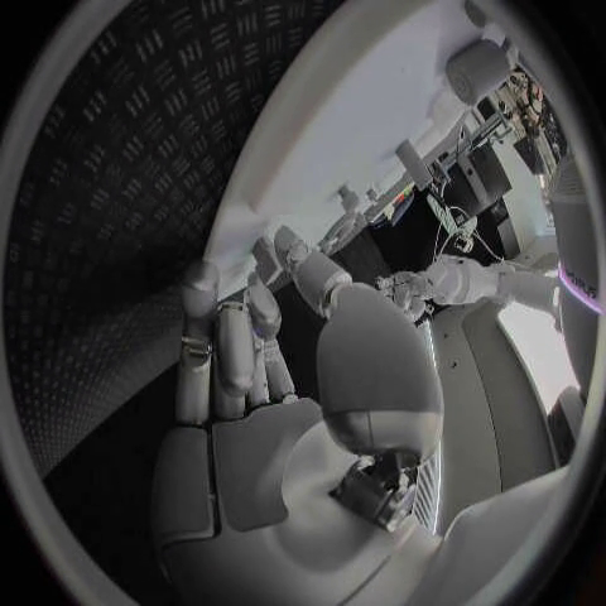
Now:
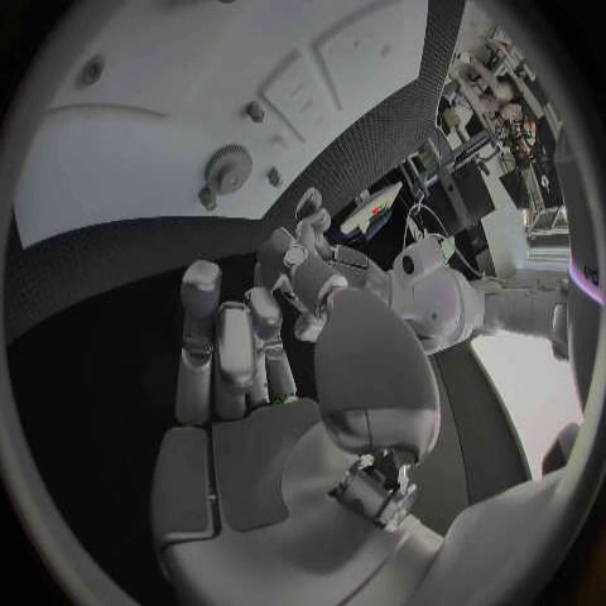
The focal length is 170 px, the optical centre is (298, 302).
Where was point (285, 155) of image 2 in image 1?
[367, 203]
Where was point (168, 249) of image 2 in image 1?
[280, 279]
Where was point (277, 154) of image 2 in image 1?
[364, 204]
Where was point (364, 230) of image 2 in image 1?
[389, 216]
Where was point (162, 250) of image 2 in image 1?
[276, 282]
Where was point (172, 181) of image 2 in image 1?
[312, 239]
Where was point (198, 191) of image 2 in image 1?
[319, 240]
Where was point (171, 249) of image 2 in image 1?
[281, 279]
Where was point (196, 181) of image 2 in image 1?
[322, 235]
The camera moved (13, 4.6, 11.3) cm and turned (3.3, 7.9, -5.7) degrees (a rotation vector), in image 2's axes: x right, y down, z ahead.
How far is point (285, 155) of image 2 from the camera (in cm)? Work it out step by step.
Match in image 1: (367, 203)
Lens distortion: too large to triangulate
Depth by eye ≈ 21.9 cm
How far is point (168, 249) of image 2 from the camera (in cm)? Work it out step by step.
Match in image 1: (280, 279)
Lens distortion: too large to triangulate
Depth by eye ≈ 22.0 cm
